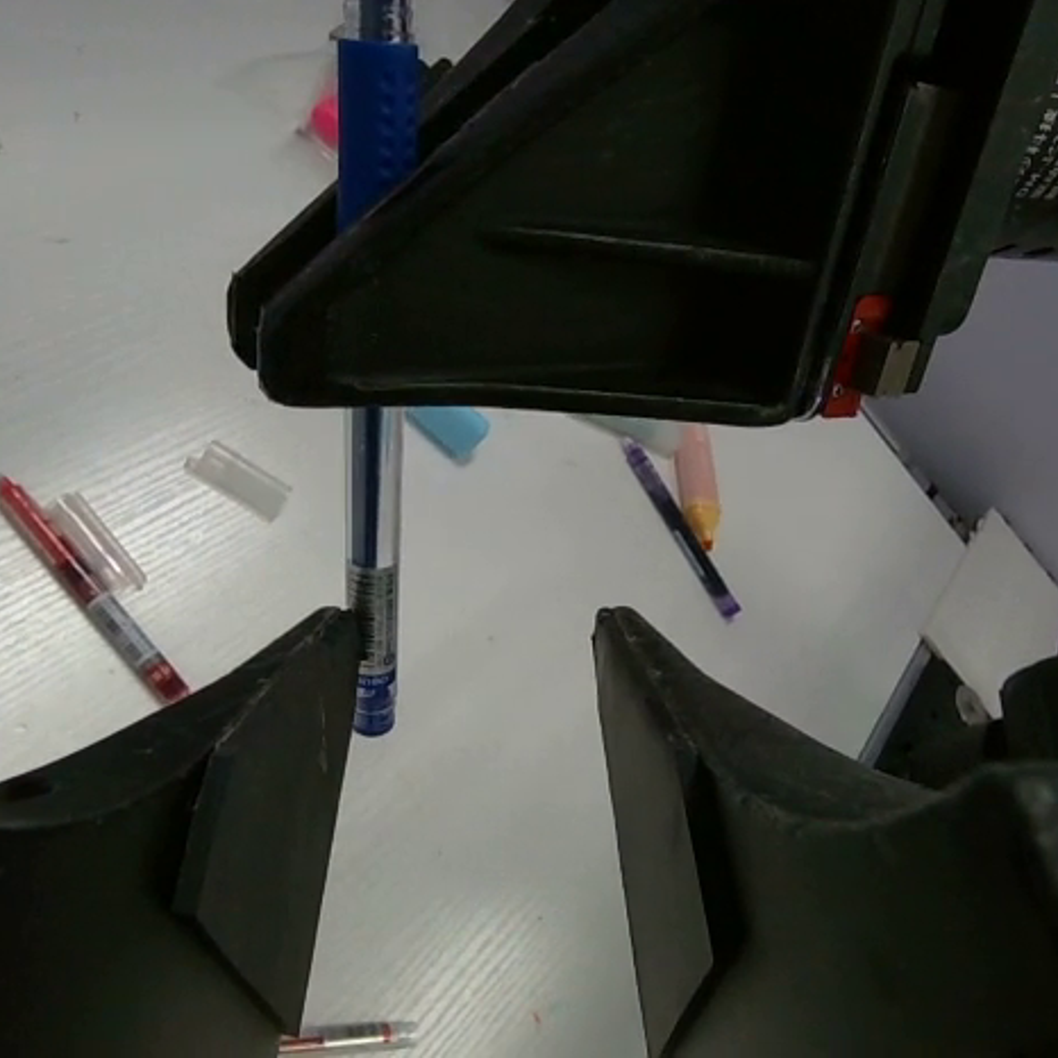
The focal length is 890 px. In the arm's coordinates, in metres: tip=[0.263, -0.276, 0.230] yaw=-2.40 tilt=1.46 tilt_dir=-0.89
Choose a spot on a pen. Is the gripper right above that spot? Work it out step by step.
Pen: at (371, 489)
Spot straight below the gripper: (181, 852)
Gap right in the picture ≈ -0.025 m (measured parallel to the ground, though from here the point appears right of the landing spot)
Gap up in the picture ≈ 0.012 m
Picture right, in the arm's axes = (cos(yaw), sin(yaw)) = (cos(-2.40), sin(-2.40)) = (-0.737, -0.675)
Picture up, in the arm's axes = (-sin(yaw), cos(yaw)) = (0.675, -0.737)
Move = gap right × picture right + gap up × picture up = -0.025 × (-0.737, -0.675) + 0.012 × (0.675, -0.737) = (0.027, 0.008) m
New position = tip + move = (0.263, -0.276) + (0.027, 0.008) = (0.290, -0.268) m
Length of the move = √(0.027² + 0.008²) = 0.028 m
Lined up (within 0.02 m)? 0.028 ≥ 0.02, so no
